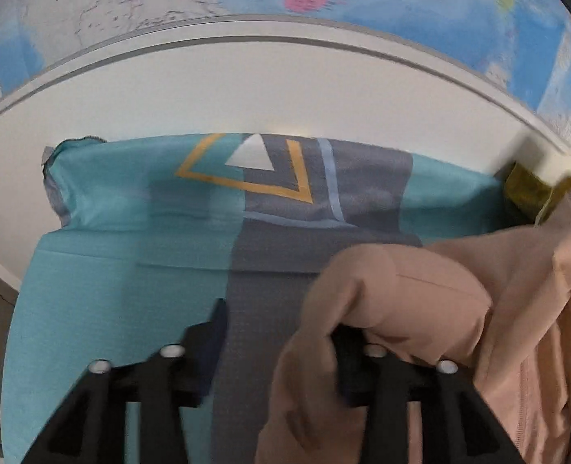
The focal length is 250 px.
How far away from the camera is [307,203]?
10.00 inches

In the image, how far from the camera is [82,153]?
0.634ft

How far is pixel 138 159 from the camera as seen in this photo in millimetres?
209

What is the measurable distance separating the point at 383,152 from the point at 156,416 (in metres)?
0.231

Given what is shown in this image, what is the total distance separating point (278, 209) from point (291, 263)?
2.37 inches

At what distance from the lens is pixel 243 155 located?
21.3 centimetres

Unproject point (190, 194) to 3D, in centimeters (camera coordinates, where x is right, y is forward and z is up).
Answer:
(-9.8, 24.7, 4.0)

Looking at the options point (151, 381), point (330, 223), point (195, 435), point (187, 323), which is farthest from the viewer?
point (330, 223)

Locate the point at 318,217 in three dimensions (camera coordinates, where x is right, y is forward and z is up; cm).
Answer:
(3.5, 26.4, 1.6)

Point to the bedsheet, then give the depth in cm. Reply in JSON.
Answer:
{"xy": [129, 286], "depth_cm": 24.1}

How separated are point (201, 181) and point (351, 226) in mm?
164

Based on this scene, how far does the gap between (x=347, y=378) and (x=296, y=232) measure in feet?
0.707

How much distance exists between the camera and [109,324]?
21.4cm

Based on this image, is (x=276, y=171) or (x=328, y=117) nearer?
(x=328, y=117)

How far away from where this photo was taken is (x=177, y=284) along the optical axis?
0.818ft

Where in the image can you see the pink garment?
(414, 307)

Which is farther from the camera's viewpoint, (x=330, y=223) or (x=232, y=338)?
(x=330, y=223)

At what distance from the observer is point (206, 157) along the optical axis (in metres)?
0.214

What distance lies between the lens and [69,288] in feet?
0.747
